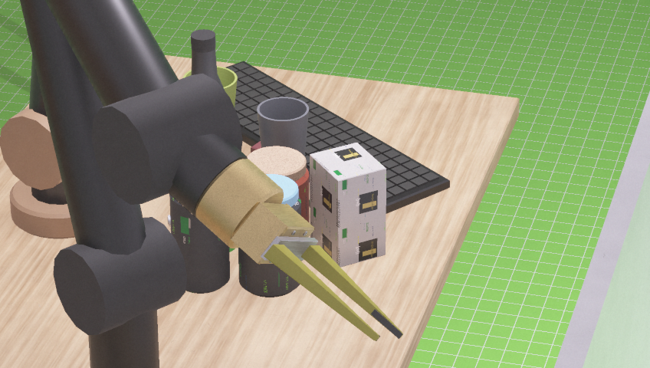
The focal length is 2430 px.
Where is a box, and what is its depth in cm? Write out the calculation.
Pixel: (348, 204)
Edges: (347, 145), (347, 264)
Span in the image = 264 - 145 = 119 px
Real span ~ 14.4 cm
Distance from the camera = focal length * real span / span in the image = 2430 * 14.4 / 119 = 294.1 cm
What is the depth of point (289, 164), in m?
2.931
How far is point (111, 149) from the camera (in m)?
2.234
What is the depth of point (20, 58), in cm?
479.2
